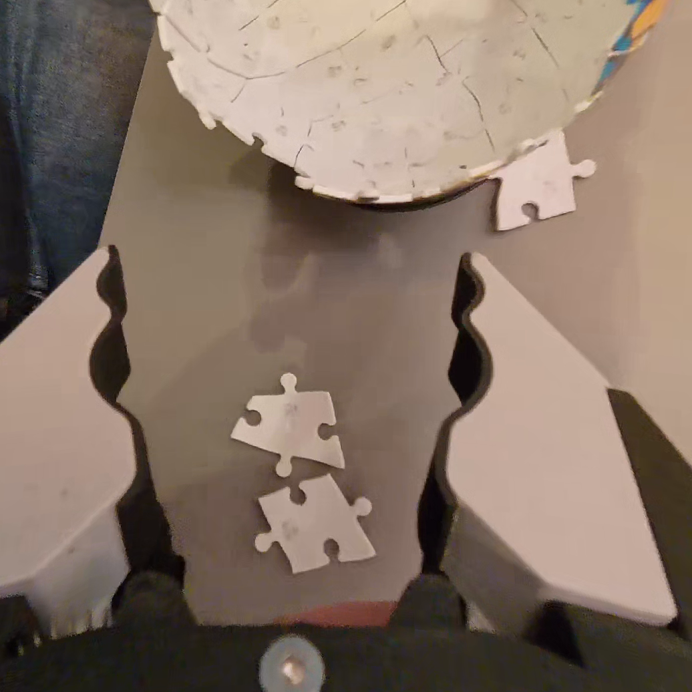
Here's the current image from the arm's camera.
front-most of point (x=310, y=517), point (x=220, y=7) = point (x=220, y=7)
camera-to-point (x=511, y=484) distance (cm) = 7.7
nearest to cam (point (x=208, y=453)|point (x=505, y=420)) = point (x=505, y=420)
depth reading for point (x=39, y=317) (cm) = 9.7
